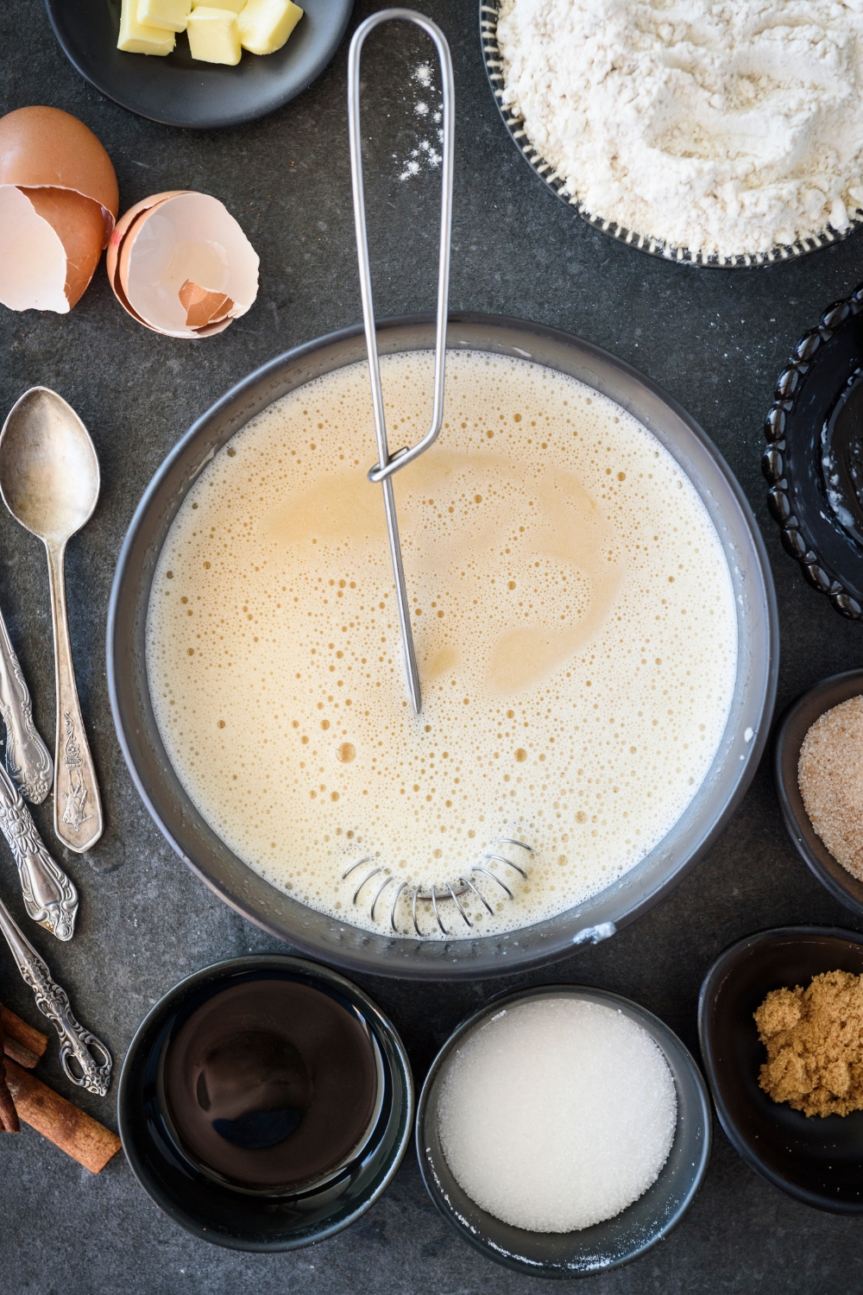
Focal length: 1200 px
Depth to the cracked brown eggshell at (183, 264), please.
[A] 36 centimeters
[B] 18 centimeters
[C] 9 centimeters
[A] 36 centimeters
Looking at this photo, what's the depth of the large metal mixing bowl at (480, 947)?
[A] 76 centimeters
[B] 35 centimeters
[B] 35 centimeters
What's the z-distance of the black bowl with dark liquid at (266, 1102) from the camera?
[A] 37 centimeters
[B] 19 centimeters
[A] 37 centimeters
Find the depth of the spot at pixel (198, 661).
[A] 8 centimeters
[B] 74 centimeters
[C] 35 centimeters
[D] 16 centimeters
[C] 35 centimeters
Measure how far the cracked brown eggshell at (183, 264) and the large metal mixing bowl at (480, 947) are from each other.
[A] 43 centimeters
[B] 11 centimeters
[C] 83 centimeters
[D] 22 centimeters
[D] 22 centimeters
